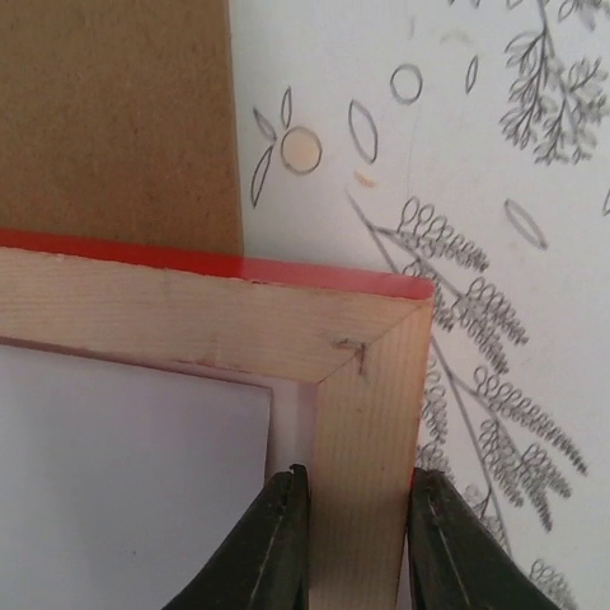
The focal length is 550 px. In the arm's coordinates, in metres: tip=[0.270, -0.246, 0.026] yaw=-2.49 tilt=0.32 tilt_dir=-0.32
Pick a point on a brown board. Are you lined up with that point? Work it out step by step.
Brown board: at (32, 115)
Going straight down, the gripper lands at: (363, 486)
Gap right in the picture ~ -0.069 m
Gap up in the picture ~ 0.071 m
Picture right, in the arm's axes = (cos(yaw), sin(yaw)) = (cos(-2.49), sin(-2.49)) = (-0.795, -0.606)
Picture up, in the arm's axes = (-sin(yaw), cos(yaw)) = (0.606, -0.795)
Move = gap right * picture right + gap up * picture up = -0.069 * (-0.795, -0.606) + 0.071 * (0.606, -0.795) = (0.098, -0.015) m
Target = tip + move = (0.270, -0.246) + (0.098, -0.015) = (0.368, -0.261) m
Length of the move = sqrt(0.098**2 + (-0.015)**2) = 0.099 m
Lined up (within 0.02 m)? 0.099 >= 0.02, so no
